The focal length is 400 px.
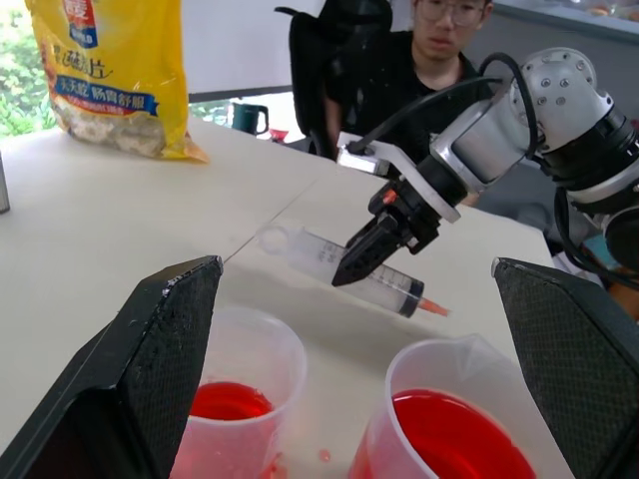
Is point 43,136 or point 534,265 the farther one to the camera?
point 43,136

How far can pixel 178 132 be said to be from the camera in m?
0.56

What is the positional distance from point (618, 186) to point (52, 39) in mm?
619

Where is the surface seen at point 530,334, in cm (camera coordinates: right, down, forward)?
(4.5, 2.0, 8.3)

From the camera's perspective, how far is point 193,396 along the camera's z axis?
3.10 inches

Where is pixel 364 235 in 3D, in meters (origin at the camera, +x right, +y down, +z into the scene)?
(0.038, -0.006, 0.321)

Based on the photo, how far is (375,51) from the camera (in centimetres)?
96.6

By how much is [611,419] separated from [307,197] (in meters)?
0.52

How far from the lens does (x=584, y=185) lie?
0.927ft

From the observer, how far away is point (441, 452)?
214mm

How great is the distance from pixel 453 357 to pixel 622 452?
16.1 centimetres

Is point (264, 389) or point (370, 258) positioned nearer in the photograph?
point (264, 389)

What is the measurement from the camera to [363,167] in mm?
309

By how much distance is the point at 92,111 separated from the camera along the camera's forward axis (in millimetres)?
510

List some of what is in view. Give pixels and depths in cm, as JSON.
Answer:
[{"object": "person", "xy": [439, 39], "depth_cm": 87.4}]

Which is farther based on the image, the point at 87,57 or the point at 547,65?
the point at 87,57

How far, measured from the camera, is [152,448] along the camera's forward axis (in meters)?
0.06

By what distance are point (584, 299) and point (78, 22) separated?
57.1 centimetres
